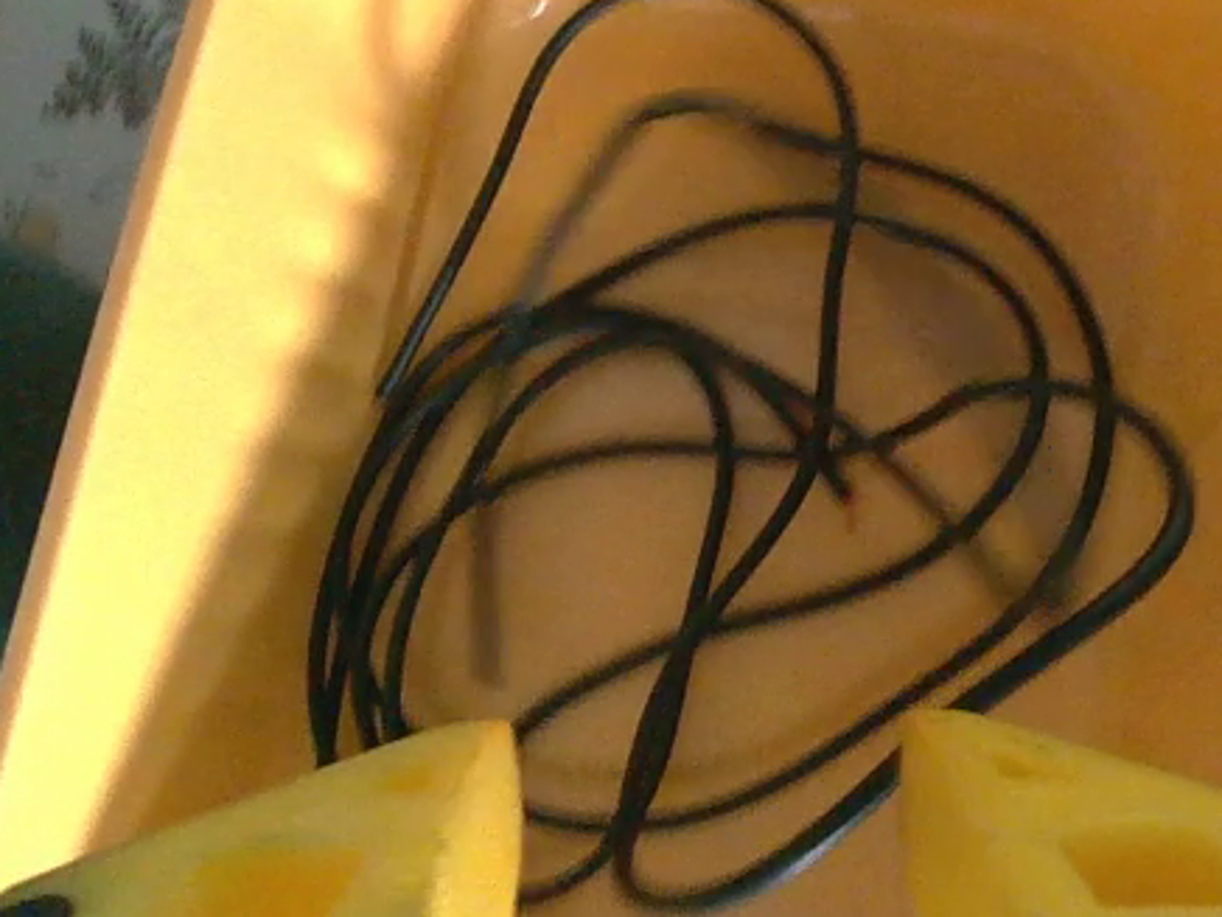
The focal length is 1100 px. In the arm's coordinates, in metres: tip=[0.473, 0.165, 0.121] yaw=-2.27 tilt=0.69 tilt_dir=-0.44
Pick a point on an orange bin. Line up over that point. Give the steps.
Orange bin: at (301, 245)
Going straight down, the gripper lands at: (825, 687)
Gap right in the picture: about -0.085 m
Gap up in the picture: about 0.078 m
Picture right, in the arm's axes = (cos(yaw), sin(yaw)) = (cos(-2.27), sin(-2.27)) = (-0.644, -0.765)
Picture up, in the arm's axes = (-sin(yaw), cos(yaw)) = (0.765, -0.644)
Move = gap right * picture right + gap up * picture up = -0.085 * (-0.644, -0.765) + 0.078 * (0.765, -0.644) = (0.114, 0.015) m
Target = tip + move = (0.473, 0.165) + (0.114, 0.015) = (0.587, 0.180) m
Length of the move = sqrt(0.114^2 + 0.015^2) = 0.115 m
Already lined up (within 0.02 m)? 0.115 >= 0.02, so no
